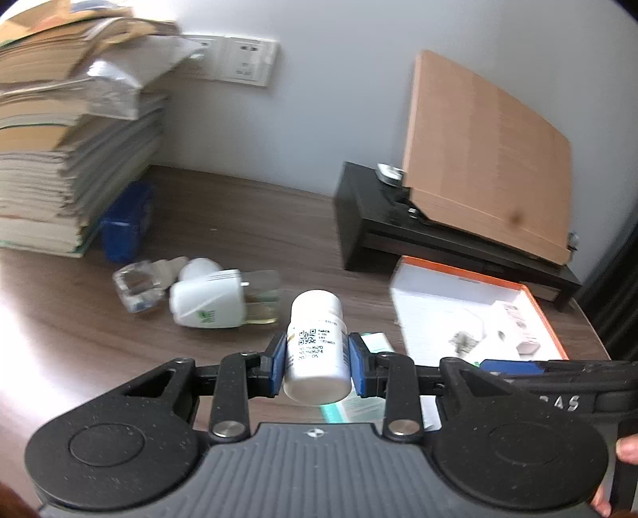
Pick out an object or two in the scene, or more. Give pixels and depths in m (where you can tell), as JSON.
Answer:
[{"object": "clear glass cube", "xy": [137, 289]}, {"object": "black riser", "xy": [398, 230], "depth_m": 0.336}, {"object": "blue box", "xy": [123, 227], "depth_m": 0.247}, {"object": "leaning cardboard sheet", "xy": [486, 152], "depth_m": 0.374}, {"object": "white pill bottle", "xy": [317, 351], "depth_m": 0.128}]

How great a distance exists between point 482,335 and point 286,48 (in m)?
0.494

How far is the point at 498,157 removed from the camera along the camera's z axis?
379mm

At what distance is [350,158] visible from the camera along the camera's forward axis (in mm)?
491

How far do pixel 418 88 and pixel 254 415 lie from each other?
1.437 ft

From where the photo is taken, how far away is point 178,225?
13.89 inches

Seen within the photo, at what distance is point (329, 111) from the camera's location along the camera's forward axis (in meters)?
0.439

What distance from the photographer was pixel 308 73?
0.398 metres

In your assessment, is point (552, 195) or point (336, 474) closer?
point (336, 474)

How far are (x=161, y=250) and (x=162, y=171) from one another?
227mm

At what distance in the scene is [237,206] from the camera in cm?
42.1

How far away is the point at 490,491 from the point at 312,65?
0.513 m

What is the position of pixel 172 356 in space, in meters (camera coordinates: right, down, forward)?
(-0.123, 0.070, 0.222)

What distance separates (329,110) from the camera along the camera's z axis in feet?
1.438

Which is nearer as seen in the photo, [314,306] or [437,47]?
[314,306]

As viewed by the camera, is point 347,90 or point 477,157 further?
point 347,90

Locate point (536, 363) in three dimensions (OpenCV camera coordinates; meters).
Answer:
(0.168, 0.070, 0.176)

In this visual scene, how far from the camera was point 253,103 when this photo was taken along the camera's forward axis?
1.395 feet
